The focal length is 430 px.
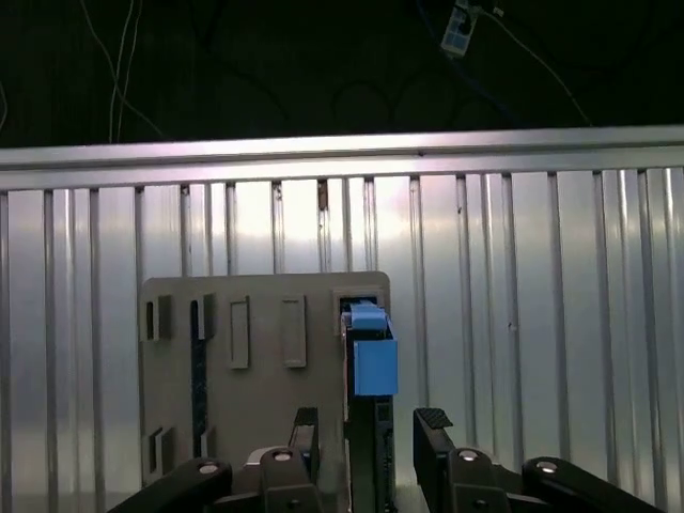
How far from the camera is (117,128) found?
1214 millimetres

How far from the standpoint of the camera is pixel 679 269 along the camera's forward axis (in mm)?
363

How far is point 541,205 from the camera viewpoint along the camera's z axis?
36.5 centimetres

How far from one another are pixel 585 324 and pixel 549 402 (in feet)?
0.24

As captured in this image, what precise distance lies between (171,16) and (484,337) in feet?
4.32

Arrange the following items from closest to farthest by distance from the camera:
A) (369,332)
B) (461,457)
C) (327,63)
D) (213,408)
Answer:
(461,457)
(369,332)
(213,408)
(327,63)

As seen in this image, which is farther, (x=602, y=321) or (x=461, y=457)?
(x=602, y=321)

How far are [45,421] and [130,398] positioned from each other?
7.7 cm

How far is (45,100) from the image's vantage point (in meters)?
1.23

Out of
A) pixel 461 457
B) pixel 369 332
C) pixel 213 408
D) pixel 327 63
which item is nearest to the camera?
pixel 461 457

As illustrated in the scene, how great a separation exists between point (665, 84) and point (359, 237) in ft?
4.34

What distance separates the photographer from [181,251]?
364 millimetres

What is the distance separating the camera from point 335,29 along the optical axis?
1.21 meters

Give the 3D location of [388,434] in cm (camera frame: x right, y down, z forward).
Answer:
(2.4, 8.4, 20.6)

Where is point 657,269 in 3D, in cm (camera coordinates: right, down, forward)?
(27.5, 0.6, 36.3)

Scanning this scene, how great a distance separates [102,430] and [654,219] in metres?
0.51

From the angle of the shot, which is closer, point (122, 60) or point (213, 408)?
point (213, 408)

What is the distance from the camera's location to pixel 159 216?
0.37 meters

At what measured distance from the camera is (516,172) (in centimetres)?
36.7

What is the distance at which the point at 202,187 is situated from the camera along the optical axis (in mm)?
366

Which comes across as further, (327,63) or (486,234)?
(327,63)

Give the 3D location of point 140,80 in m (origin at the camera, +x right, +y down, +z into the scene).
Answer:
(-0.580, -0.529, 1.220)

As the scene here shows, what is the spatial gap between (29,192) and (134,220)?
0.315 ft
